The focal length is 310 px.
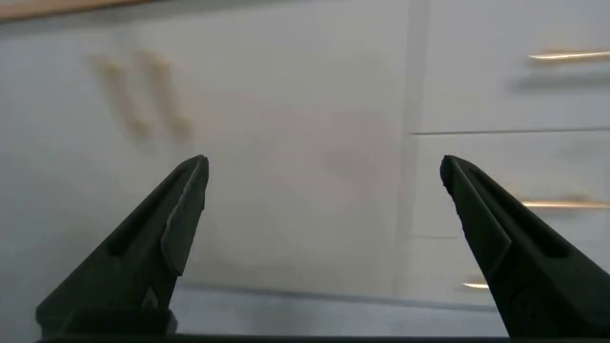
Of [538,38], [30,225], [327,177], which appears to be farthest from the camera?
[30,225]

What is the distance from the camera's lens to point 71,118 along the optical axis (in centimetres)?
53.5

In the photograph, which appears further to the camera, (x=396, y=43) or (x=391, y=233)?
(x=391, y=233)

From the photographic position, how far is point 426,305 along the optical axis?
0.74 m

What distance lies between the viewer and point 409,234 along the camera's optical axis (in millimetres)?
576

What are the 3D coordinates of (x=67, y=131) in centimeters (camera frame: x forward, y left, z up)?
(55.6, 42.6, 6.9)

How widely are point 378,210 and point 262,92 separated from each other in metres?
0.28

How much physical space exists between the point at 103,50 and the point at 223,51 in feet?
0.59

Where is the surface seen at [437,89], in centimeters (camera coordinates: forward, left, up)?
(40.6, -17.1, 10.6)

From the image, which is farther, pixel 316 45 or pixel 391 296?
pixel 391 296

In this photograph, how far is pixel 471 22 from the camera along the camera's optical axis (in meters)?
0.35

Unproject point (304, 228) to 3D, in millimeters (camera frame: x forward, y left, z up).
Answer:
(612, 1, -112)

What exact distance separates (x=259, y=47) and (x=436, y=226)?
0.42m

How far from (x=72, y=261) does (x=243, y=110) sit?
70.2 centimetres

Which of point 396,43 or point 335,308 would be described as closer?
point 396,43

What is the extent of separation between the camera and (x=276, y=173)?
536 mm

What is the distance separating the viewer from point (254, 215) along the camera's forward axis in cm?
61.7

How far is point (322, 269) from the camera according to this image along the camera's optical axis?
694mm

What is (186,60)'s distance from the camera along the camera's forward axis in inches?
17.04

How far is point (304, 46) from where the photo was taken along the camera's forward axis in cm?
39.7

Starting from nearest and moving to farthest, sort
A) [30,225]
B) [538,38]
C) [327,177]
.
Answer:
[538,38] < [327,177] < [30,225]

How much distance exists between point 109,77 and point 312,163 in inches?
13.24

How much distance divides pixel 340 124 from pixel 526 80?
0.24 metres
